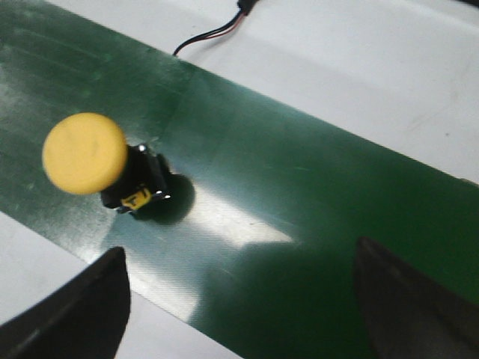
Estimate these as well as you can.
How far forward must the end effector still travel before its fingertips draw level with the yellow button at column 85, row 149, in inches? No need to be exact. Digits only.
2
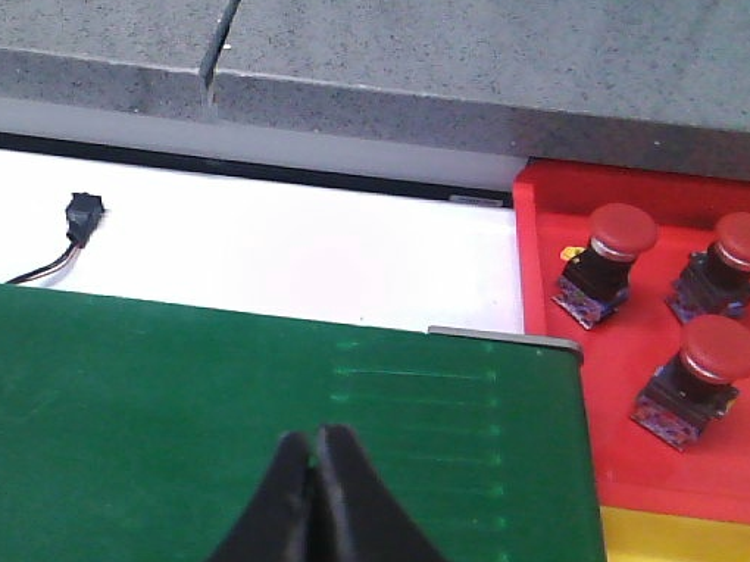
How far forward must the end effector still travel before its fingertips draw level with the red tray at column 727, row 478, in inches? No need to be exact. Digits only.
9
